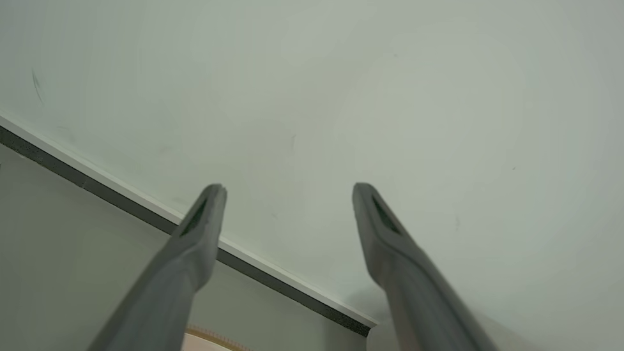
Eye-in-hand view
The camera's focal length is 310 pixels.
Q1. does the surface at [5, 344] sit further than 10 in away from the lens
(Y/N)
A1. Y

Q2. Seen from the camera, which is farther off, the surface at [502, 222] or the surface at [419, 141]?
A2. The surface at [502, 222]

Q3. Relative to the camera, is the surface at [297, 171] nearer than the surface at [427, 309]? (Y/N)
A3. N

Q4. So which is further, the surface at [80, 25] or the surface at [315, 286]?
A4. The surface at [315, 286]

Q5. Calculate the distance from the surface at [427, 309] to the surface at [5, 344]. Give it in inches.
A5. About 23 in

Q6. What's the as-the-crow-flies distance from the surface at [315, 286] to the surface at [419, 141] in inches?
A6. About 18 in

